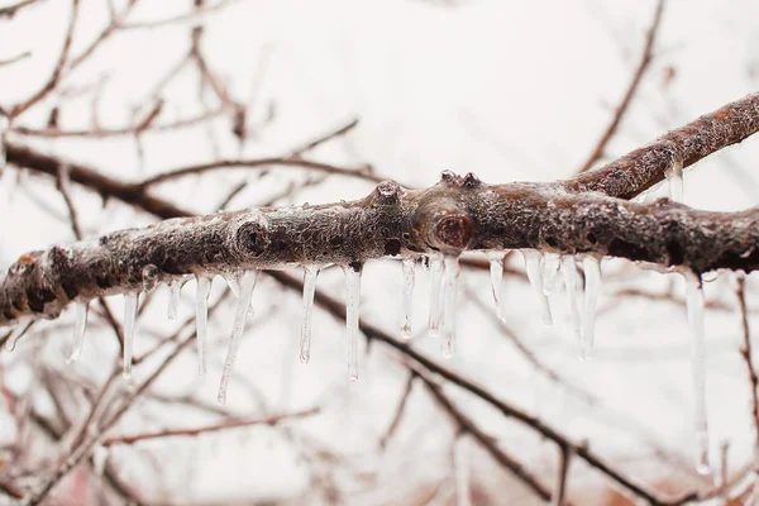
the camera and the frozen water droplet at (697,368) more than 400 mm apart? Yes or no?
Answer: no
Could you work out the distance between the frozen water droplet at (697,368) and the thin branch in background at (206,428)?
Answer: around 24.2 cm
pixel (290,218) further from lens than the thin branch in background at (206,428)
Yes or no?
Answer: no
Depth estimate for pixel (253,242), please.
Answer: around 24.2 cm
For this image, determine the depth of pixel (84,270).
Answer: around 28.0 cm
